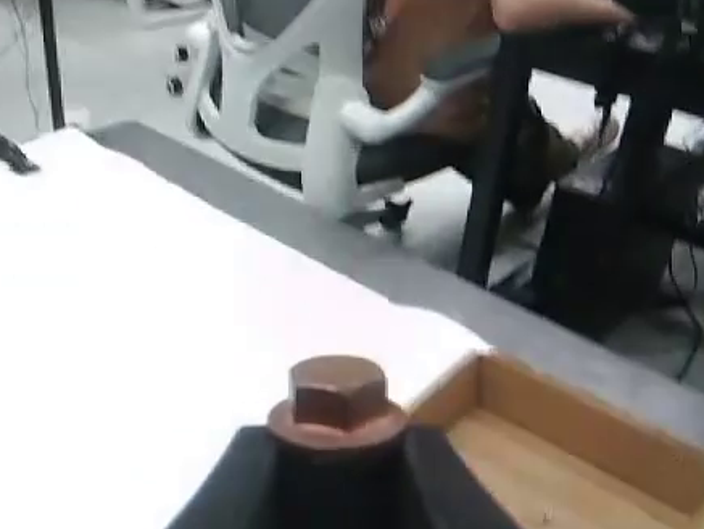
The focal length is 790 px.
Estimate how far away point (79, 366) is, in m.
0.49
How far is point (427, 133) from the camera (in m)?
1.53
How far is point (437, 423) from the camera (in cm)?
45.2
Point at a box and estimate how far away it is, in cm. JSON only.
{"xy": [624, 502], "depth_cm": 43.0}
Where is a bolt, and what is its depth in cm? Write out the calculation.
Position in the image: (339, 392)
Edge pixels: (290, 394), (385, 394)
Size in the image = 385 − 290 = 95 px
True size ≈ 1.4 cm
Depth = focal length × true size ÷ size in the image = 790 × 1.4 ÷ 95 = 11.6 cm
